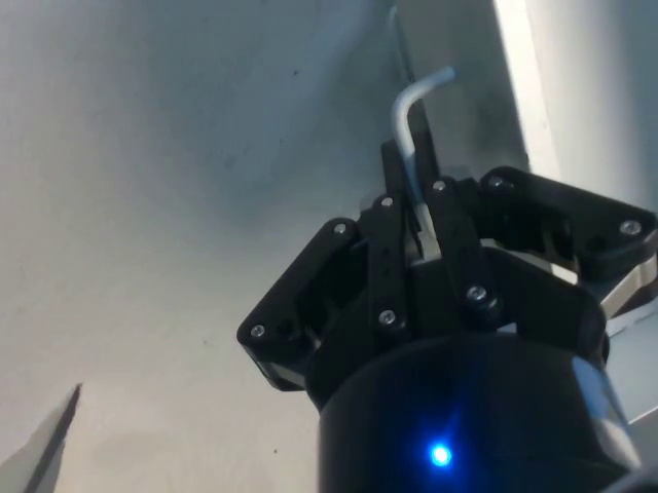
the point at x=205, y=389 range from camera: 55.0 cm
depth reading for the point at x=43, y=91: 43.2 cm
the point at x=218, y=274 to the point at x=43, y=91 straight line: 18.7 cm
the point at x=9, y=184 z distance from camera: 44.2 cm
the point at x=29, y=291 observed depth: 46.9 cm
